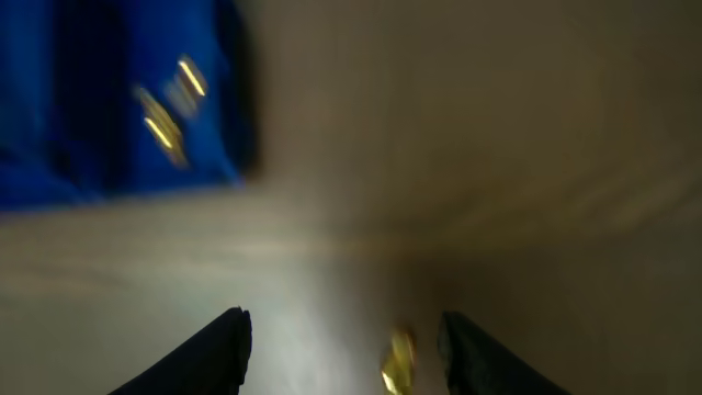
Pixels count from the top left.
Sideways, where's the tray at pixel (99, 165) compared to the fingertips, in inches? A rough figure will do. 6 inches left
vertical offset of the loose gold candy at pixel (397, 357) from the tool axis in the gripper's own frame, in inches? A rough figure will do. 5 inches down
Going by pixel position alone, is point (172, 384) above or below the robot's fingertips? below
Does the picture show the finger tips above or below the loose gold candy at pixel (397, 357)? above
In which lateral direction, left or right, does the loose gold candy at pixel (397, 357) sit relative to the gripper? right
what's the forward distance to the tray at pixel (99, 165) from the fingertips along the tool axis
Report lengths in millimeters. approx. 135 millimeters
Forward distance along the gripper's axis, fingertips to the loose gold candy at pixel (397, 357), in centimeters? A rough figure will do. approx. 9 centimeters
